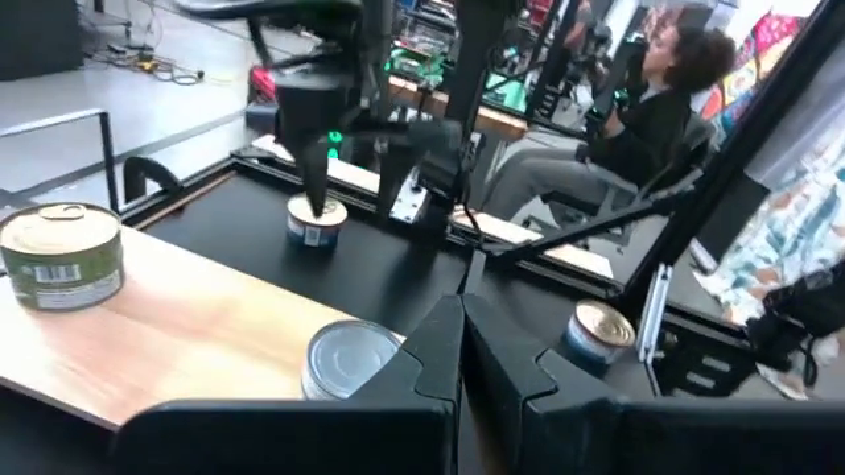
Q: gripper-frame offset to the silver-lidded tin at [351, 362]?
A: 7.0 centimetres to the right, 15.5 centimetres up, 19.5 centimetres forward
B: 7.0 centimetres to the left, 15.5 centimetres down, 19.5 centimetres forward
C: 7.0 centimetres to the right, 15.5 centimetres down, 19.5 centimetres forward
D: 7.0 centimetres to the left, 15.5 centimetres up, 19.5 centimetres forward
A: B
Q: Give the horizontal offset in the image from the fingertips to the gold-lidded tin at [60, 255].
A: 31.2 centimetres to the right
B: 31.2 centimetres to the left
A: B
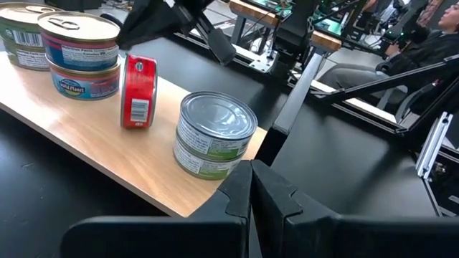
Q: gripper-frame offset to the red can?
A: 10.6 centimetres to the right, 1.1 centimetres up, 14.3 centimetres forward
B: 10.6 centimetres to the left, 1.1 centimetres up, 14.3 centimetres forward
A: B
